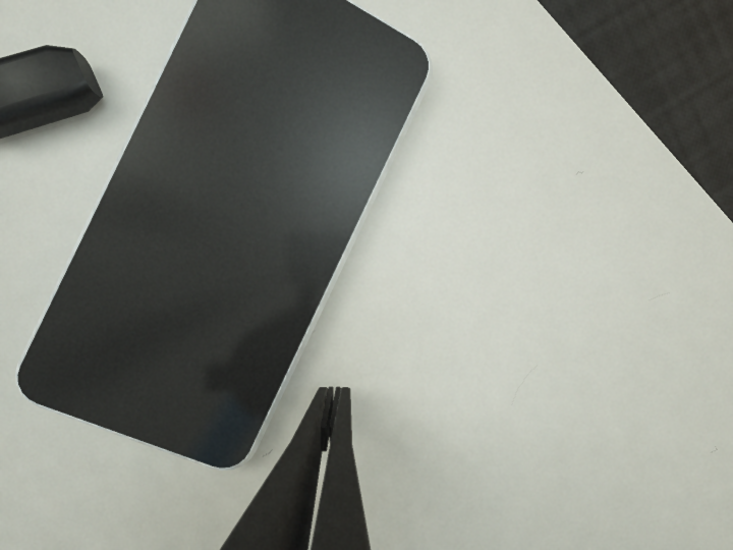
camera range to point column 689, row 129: 5.3in.
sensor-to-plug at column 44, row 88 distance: 3.7in.
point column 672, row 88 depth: 5.3in.
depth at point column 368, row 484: 4.9in.
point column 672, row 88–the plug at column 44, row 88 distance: 8.6in.
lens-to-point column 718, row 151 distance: 5.4in.
